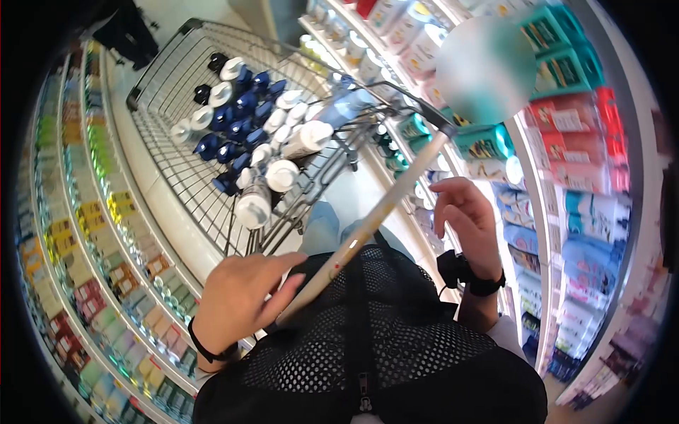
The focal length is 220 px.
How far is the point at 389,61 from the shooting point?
1.706 feet

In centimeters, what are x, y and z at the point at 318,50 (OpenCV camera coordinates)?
(-14.0, -80.9, 81.4)

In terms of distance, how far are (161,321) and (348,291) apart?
1186 millimetres

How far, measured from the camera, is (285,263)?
18.0 centimetres

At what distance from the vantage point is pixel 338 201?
60.15 inches

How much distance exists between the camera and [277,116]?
1.803ft

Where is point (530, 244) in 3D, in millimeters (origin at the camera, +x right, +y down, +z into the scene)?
(645, 95, 559)

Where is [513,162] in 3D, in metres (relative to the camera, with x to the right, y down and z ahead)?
(0.426, -0.140, 0.424)

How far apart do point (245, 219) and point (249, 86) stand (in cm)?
45.6

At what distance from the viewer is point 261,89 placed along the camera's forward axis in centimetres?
57.8

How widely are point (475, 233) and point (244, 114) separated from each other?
25.71 inches

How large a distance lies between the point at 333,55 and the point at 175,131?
729 millimetres

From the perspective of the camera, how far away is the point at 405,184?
33.4cm

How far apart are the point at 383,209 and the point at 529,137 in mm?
341

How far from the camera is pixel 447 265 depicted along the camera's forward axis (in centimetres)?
27.5

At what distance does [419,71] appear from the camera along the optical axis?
1.547 ft

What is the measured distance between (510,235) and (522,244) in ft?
0.214

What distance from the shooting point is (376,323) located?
233 millimetres
